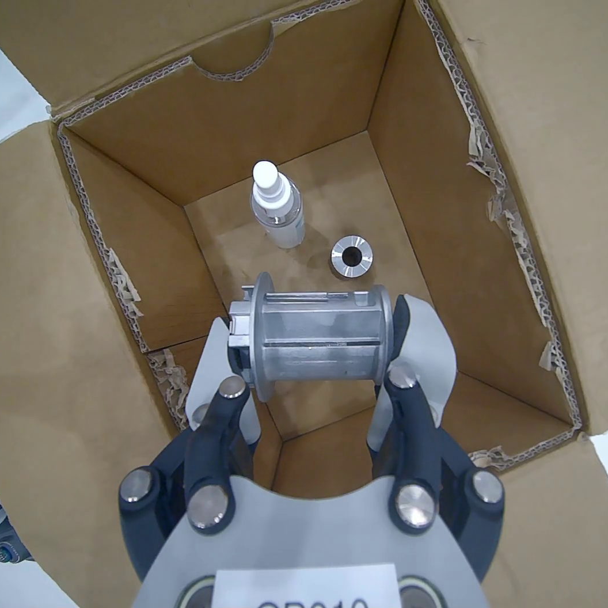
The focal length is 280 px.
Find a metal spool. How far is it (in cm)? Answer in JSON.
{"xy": [320, 322], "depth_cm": 10.4}
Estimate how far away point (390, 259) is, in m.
0.312
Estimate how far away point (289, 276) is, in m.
0.313
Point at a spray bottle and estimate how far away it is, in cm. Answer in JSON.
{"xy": [280, 209], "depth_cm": 19.8}
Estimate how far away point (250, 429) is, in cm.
9.1
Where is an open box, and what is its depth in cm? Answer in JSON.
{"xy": [425, 173], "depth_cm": 21.9}
